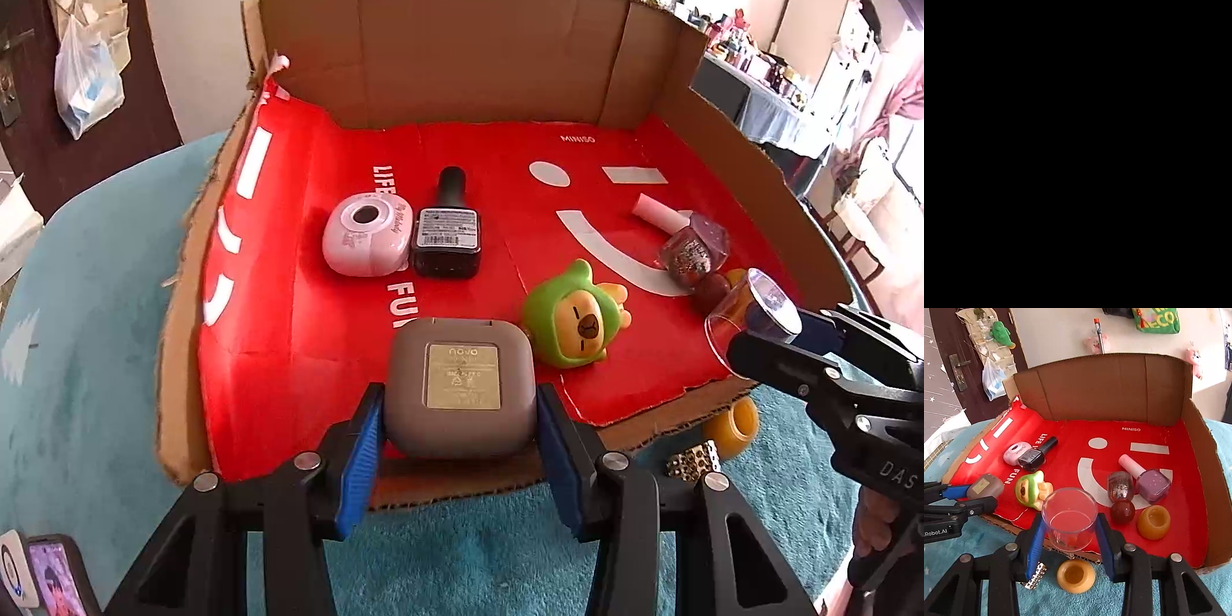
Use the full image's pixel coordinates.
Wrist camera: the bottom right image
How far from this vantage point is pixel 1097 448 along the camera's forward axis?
10.27 inches

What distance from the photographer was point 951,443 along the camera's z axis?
18.69 inches

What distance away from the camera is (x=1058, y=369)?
27.5 cm

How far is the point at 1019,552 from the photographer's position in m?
0.069

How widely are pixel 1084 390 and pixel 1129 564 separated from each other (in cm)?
29.7

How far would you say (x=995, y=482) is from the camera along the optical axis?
0.179 m

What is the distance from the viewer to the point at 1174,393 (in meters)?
0.225

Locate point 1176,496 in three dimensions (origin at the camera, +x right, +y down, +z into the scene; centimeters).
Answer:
(12.3, 4.0, 16.6)

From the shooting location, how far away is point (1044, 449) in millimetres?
260

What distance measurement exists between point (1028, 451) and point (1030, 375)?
18.1 centimetres

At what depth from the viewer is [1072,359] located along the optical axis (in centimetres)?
25.2

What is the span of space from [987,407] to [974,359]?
1.216 ft

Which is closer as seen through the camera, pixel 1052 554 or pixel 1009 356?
pixel 1052 554

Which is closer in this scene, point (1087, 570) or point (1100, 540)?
point (1100, 540)

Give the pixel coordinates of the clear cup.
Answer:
(1069, 517)

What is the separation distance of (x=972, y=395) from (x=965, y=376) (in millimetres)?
139

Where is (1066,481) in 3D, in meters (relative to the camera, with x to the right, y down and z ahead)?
(-0.016, 0.027, 0.218)

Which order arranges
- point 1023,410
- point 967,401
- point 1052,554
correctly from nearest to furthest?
point 1052,554 < point 1023,410 < point 967,401
